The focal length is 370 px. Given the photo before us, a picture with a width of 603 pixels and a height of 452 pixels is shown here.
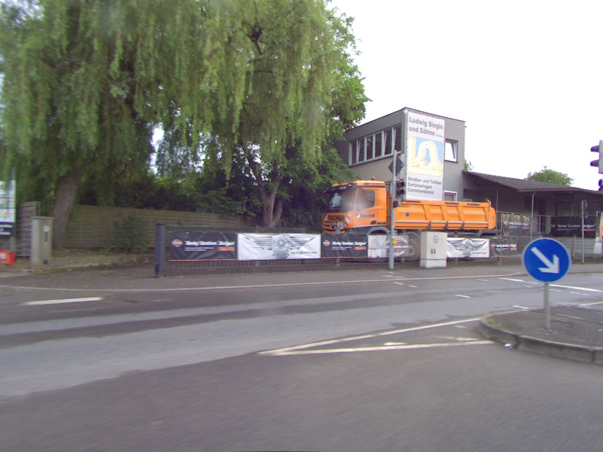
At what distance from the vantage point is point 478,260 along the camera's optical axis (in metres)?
17.0

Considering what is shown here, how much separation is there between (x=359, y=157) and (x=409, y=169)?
6504 mm

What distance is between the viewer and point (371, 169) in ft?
79.6

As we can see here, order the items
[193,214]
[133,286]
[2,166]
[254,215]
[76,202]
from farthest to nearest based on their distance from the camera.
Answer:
[254,215]
[193,214]
[76,202]
[2,166]
[133,286]

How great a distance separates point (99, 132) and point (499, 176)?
22635mm

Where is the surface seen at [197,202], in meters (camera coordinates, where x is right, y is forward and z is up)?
(-5.73, 20.10, 1.23)

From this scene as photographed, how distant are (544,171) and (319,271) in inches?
3012

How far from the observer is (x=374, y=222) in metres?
15.6

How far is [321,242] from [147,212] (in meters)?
9.63

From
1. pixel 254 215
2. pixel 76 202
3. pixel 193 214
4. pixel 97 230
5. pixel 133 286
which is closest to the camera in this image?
pixel 133 286

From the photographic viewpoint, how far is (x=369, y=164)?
24.5m

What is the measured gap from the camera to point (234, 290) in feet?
27.9

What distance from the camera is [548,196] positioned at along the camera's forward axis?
29.2 metres

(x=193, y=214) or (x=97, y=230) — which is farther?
(x=193, y=214)

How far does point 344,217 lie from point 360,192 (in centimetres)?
118

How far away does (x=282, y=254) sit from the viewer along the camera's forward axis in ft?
39.7

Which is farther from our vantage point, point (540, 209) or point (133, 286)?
point (540, 209)

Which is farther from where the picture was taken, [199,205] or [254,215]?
[254,215]

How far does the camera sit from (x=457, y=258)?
721 inches

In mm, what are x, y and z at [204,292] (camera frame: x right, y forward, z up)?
(-2125, 7987, -1402)

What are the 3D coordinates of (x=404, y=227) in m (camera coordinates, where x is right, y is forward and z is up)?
(4.66, 17.12, -0.07)

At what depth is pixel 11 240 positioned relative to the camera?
1235 cm

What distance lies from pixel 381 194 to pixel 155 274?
9777 millimetres
